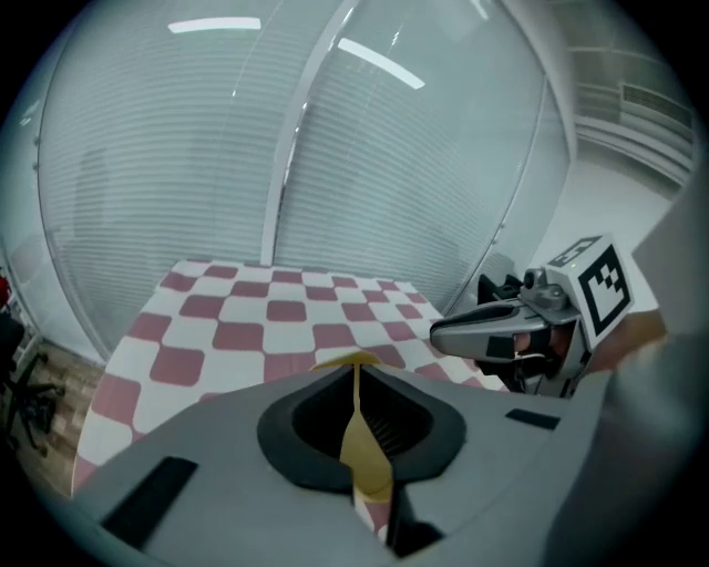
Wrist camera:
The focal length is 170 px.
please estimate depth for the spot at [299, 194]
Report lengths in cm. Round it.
Maybe 42 cm.
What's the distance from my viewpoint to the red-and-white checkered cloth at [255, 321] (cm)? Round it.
Looks like 29 cm.
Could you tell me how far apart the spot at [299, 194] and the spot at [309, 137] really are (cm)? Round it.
About 16 cm apart.
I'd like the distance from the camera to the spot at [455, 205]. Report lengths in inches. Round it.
Somewhere near 24 in.
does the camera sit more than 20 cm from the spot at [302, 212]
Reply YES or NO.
YES
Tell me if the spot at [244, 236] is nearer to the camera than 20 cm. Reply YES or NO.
NO
